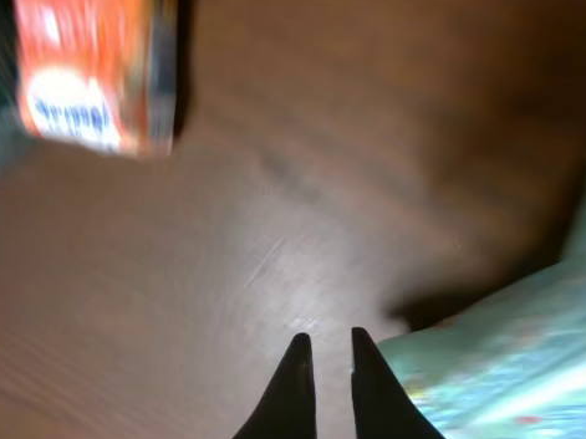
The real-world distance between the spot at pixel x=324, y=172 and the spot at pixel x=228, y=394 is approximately 0.12 m.
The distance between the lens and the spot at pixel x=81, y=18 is 0.13 m.
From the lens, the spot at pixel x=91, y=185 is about 0.19 m away.
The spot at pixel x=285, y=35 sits 0.14 m from the camera.
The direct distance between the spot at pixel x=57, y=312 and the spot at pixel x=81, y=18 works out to 0.15 m.
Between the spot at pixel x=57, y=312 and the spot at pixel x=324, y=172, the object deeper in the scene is the spot at pixel x=57, y=312.
